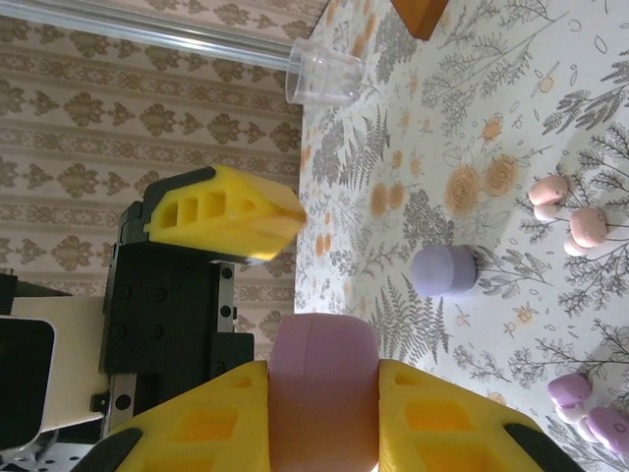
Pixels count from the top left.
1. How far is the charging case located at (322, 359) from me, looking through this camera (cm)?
8.5 cm
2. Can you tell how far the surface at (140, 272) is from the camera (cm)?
16.7 cm
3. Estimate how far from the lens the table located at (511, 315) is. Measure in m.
0.258 m
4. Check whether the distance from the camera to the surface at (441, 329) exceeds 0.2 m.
Yep
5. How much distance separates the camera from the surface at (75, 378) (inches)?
6.1 in
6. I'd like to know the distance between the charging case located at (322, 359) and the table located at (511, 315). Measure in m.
0.219 m
